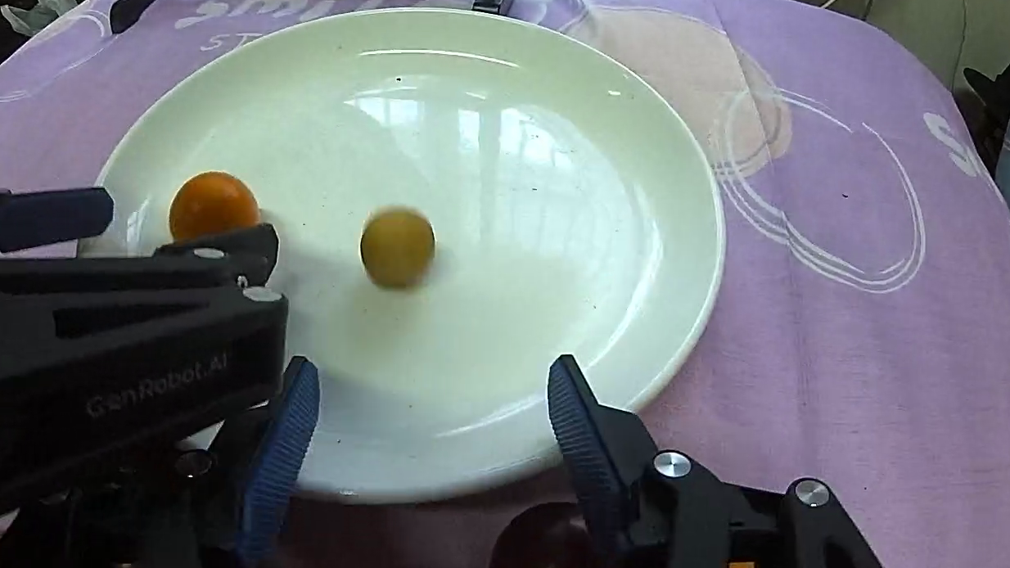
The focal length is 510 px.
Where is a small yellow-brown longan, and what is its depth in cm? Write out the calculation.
Location: (398, 245)
Opposite edges: (397, 208), (397, 287)
Span in pixels = 287 − 208 = 79 px
Physical span ≈ 2.8 cm
Depth = focal length × physical span / span in pixels = 510 × 2.8 / 79 = 18.1 cm
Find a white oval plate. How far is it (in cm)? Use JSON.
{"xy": [565, 193], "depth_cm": 20.9}
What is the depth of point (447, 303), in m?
0.178
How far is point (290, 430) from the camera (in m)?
0.091
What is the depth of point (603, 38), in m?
0.293
